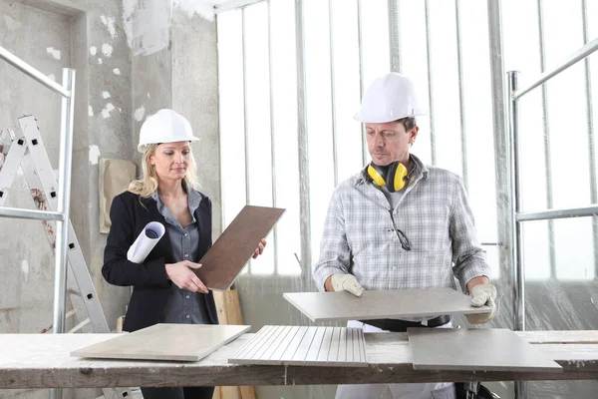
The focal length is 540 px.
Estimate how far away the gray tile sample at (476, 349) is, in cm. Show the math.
Endpoints: (411, 362), (559, 363)
Physical size ≈ 34.7 cm
Size in pixels = √((559 - 411)² + (363 - 362)²) = 148 px
Depth = focal length × physical size / size in pixels = 540 × 34.7 / 148 = 126.6 cm
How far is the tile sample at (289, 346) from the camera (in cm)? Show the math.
Endpoints: (228, 359), (366, 360)
Physical size ≈ 34.1 cm
Size in pixels = √((366 - 228)² + (360 - 359)²) = 138 px
Depth = focal length × physical size / size in pixels = 540 × 34.1 / 138 = 133.4 cm
